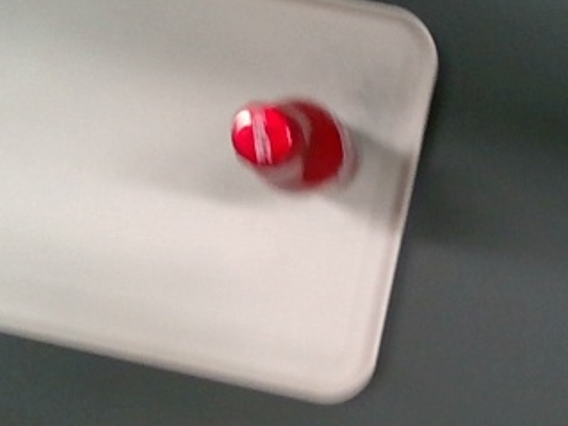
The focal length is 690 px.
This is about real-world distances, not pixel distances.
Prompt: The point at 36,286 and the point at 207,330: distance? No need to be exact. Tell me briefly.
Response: 13 cm

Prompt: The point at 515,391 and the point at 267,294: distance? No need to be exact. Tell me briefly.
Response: 18 cm

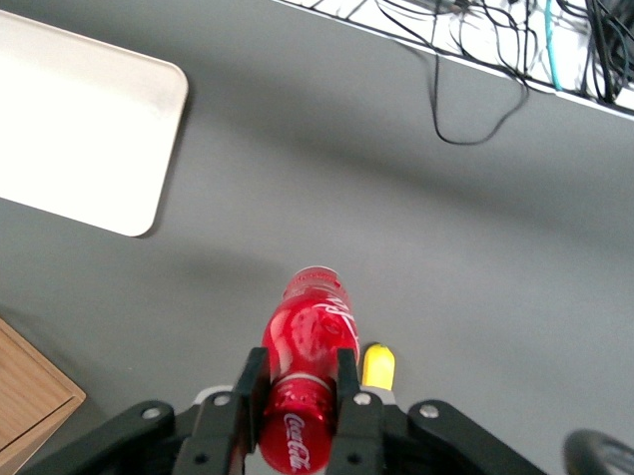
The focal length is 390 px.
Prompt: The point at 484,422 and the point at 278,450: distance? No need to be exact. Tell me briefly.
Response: 61 cm

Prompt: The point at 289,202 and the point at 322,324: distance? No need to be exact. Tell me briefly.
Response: 43 cm

